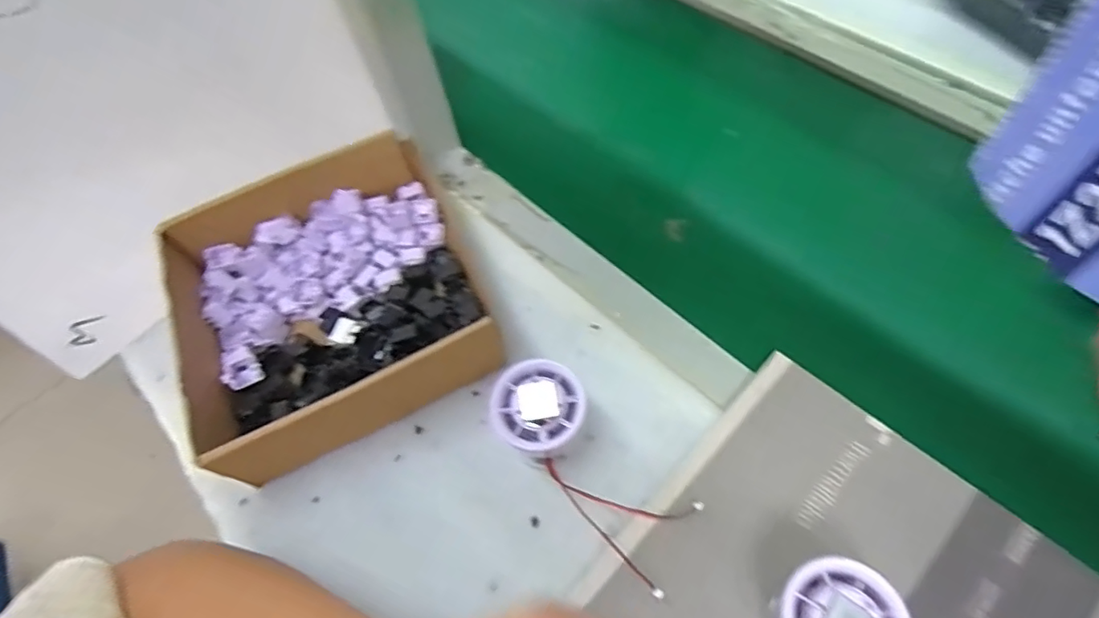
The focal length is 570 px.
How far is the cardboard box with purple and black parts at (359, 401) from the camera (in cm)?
41.5
